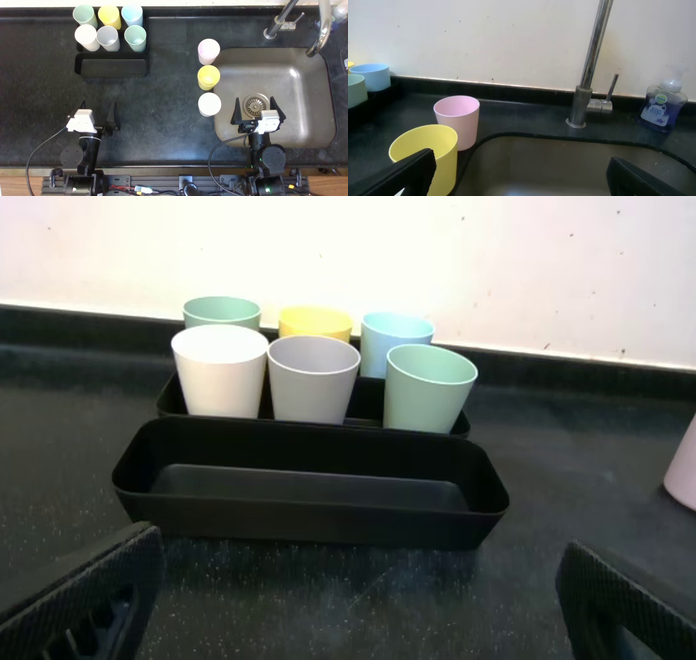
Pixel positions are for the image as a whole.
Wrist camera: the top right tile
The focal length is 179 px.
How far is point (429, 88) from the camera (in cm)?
50.0
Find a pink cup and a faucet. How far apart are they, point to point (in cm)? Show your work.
Pink cup: at (457, 121), depth: about 28.8 cm
Faucet: at (593, 65), depth: about 37.7 cm
Difference across the image: about 27.8 cm
Depth difference = 37.7 - 28.8 = 8.9 cm
Distance = sqrt(difference across the image^2 + depth difference^2) = sqrt(27.8^2 + 8.9^2) = 29.2 cm
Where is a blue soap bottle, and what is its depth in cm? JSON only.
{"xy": [664, 106], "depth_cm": 40.5}
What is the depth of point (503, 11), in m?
0.42
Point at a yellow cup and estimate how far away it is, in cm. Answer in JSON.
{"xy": [445, 172], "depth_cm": 22.3}
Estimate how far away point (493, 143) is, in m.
0.35
